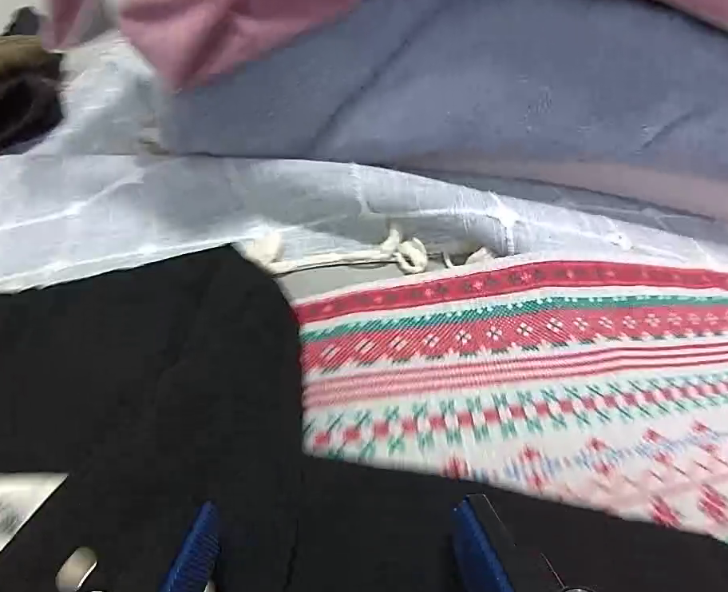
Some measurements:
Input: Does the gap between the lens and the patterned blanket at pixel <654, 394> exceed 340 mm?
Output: Nope
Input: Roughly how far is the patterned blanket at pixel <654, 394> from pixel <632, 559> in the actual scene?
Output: Close to 85 mm.
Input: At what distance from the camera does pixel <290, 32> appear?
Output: Around 232 mm.
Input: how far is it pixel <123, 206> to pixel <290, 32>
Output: Roughly 150 mm in a straight line.
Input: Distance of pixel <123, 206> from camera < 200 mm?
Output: Nope
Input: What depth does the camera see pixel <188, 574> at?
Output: I'd say 82 mm.
